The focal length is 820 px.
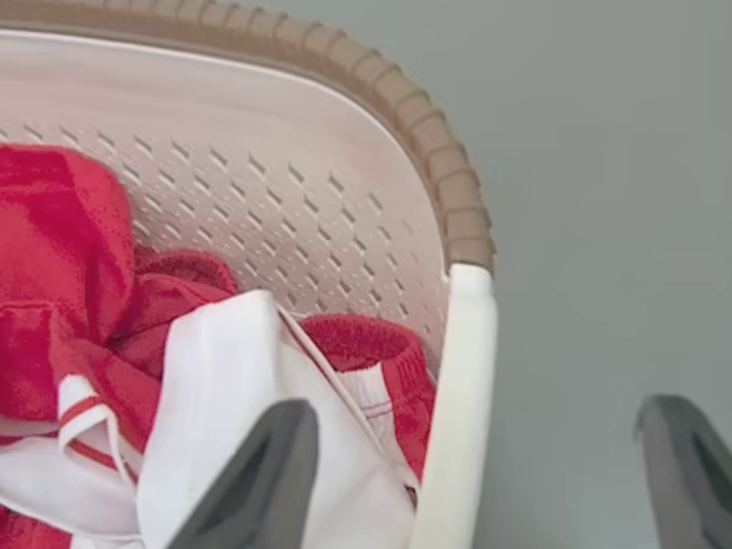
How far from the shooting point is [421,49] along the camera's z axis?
36.7 cm

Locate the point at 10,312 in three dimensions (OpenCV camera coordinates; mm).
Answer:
(-96, 11, 231)

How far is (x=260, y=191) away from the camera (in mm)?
236

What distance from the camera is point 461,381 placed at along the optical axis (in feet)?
0.452

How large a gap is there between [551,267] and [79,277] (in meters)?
0.169

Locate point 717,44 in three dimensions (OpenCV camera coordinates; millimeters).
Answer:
(145, -94, 332)

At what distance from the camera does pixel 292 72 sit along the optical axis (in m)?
0.204

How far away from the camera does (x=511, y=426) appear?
293 mm

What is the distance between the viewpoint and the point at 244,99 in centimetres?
21.7

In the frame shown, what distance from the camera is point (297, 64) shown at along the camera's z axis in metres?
0.202

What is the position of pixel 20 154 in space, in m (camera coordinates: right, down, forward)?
(-0.098, -0.034, 0.248)

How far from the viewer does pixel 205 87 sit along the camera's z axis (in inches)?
8.61

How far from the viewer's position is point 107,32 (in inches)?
8.51

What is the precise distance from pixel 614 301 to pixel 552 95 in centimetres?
9.4
